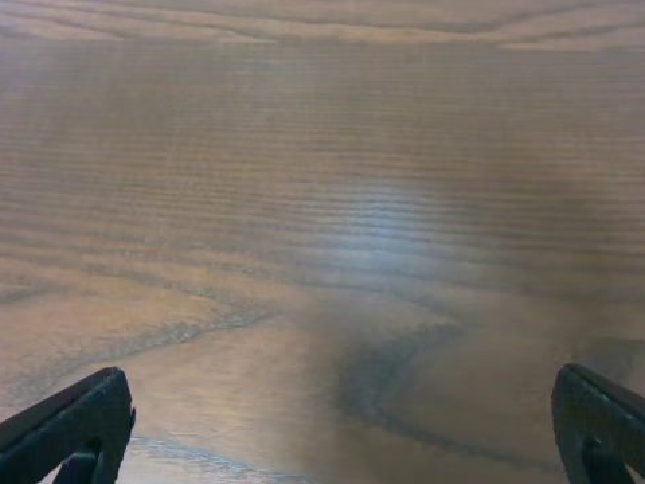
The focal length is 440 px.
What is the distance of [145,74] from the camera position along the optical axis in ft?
0.902

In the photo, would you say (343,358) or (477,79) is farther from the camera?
(477,79)

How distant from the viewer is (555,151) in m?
0.224

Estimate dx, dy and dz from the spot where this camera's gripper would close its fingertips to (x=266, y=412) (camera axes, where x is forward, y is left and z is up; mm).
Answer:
(80, 25, -34)

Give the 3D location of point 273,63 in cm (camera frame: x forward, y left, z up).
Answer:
(27.1, 3.0, 11.1)

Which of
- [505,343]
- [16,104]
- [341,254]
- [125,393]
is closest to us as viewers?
[125,393]

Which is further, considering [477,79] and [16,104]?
[16,104]

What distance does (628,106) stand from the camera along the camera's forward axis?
234 millimetres

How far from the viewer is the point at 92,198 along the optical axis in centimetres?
23.2

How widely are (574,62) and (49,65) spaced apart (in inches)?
12.99

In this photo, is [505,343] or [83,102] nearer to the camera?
[505,343]

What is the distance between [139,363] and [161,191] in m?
0.090

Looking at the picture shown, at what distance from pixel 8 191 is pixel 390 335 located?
8.55 inches

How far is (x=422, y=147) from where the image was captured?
23.1 centimetres

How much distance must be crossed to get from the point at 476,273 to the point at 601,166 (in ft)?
0.303

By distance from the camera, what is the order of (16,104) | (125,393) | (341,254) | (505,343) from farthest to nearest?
1. (16,104)
2. (341,254)
3. (505,343)
4. (125,393)

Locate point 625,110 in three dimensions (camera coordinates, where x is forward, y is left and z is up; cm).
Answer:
(23.2, -16.6, 7.2)

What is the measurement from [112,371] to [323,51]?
23.6cm

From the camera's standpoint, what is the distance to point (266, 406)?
17.6 cm

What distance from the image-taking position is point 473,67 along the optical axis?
0.256 m

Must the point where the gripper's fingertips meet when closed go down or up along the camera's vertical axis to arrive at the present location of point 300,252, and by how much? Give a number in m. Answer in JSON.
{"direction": "up", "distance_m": 0.030}

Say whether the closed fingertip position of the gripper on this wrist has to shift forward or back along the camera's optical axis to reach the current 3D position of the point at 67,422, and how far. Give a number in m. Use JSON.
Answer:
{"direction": "back", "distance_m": 0.017}

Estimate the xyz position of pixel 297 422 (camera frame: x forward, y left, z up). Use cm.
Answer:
(17.2, 1.0, -7.1)

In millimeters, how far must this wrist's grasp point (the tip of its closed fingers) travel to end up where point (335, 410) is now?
85

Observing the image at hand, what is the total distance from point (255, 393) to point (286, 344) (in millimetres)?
23

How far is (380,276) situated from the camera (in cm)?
19.9

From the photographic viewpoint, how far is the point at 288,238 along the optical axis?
212mm
